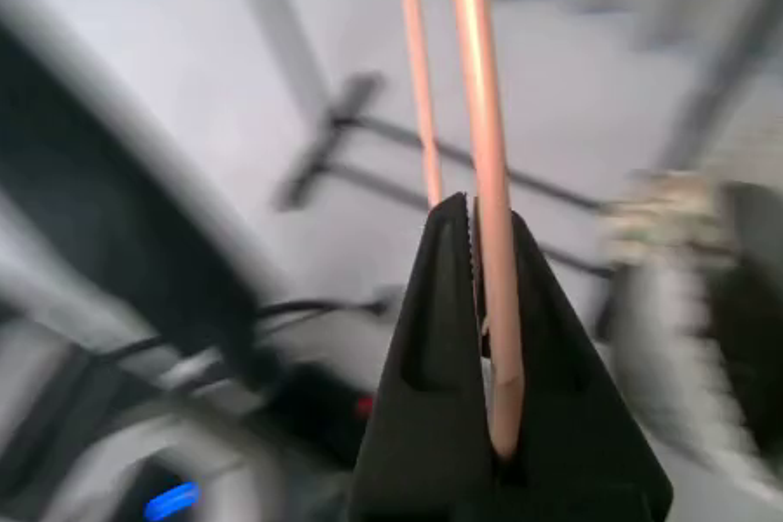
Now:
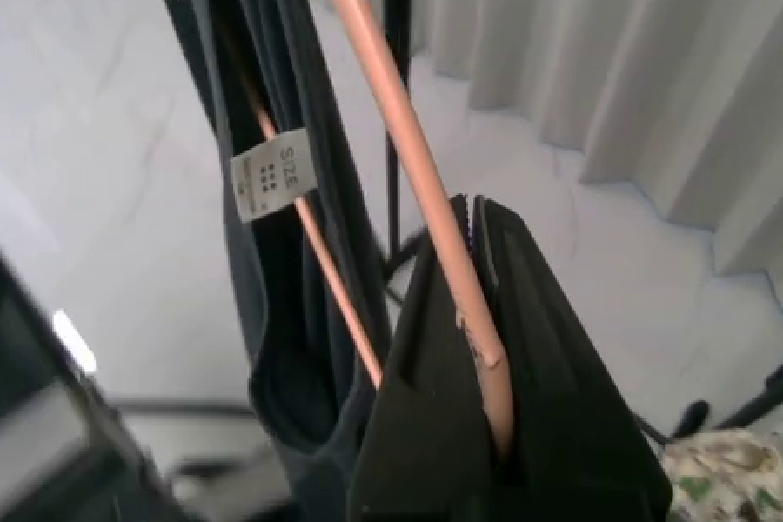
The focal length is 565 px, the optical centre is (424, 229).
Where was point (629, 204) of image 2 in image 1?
[540, 8]
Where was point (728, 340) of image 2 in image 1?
[663, 107]
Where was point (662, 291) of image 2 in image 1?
[592, 82]
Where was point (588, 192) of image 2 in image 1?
[498, 8]
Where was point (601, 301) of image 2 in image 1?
[537, 111]
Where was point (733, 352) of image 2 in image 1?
[670, 117]
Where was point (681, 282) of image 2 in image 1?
[608, 68]
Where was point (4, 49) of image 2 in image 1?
out of view
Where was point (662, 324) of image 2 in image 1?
[599, 113]
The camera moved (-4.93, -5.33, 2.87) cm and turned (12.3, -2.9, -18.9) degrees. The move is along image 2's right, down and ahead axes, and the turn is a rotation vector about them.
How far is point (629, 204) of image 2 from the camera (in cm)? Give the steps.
Same point in image 1: (540, 8)
Lens distortion: small
With the camera's turn undone = (540, 8) rotated by (-12.3, 2.9, 18.9) degrees = (607, 186)
Shift in x = 607 - 629 = -22 px
Pixels from centre = 607 - 424 = 183 px
Depth = (focal length * move right - pixels from centre * move ahead) / shift = (565 * (-4.93) - 183 * 2.87) / (-22) = (-2785.45 - 525.21) / (-22) = -3310.66 / (-22) = 150.5 cm
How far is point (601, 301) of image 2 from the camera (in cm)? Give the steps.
Same point in image 1: (537, 111)
Lens distortion: small
With the camera's turn undone = (537, 111) rotated by (-12.3, 2.9, 18.9) degrees = (577, 278)
Shift in x = 577 - 601 = -24 px
Pixels from centre = 577 - 424 = 153 px
Depth = (focal length * move right - pixels from centre * move ahead) / shift = (565 * (-4.93) - 153 * 2.87) / (-24) = (-2785.45 - 439.11) / (-24) = -3224.56 / (-24) = 134.4 cm
